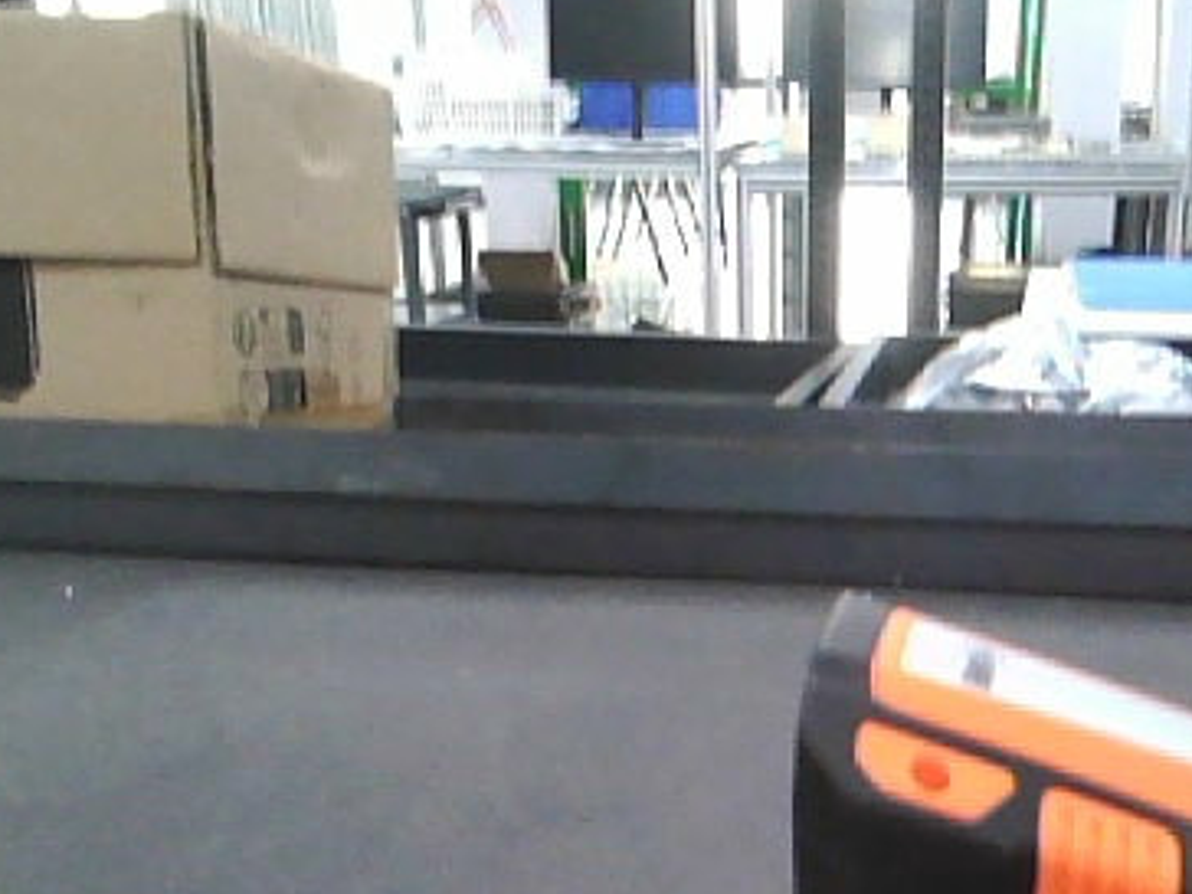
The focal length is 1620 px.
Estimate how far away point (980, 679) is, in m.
0.255
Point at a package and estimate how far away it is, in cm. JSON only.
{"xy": [18, 211], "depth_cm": 92.3}
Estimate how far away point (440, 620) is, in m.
0.852
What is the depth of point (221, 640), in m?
0.828
